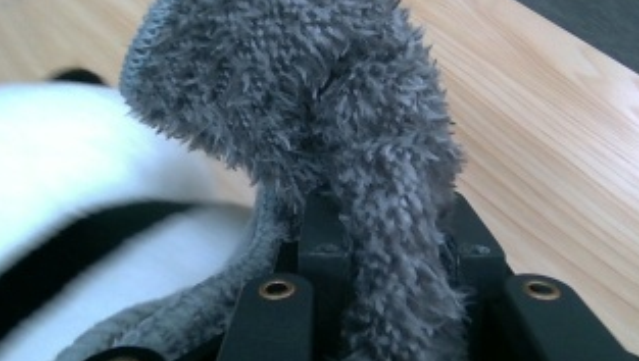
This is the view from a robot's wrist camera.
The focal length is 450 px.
Operator: Relative to the grey cloth seen at (364, 215), how far back does the spot at pixel (429, 19) sit (inches)? Answer in a sentence.
Robot: Compared with the grey cloth seen at (364, 215), the spot at pixel (429, 19) is farther from the lens by 9.0 inches.
Operator: Relative to the spot at pixel (388, 68), how far back does the spot at pixel (631, 62) sit (inches)? Answer in a sentence.
Robot: Compared with the spot at pixel (388, 68), the spot at pixel (631, 62) is farther from the lens by 37.5 inches.
Operator: Relative to the spot at pixel (415, 196), how far back does the spot at pixel (507, 43) sit (inches)? Answer in a sentence.
Robot: Compared with the spot at pixel (415, 196), the spot at pixel (507, 43) is farther from the lens by 8.4 inches.
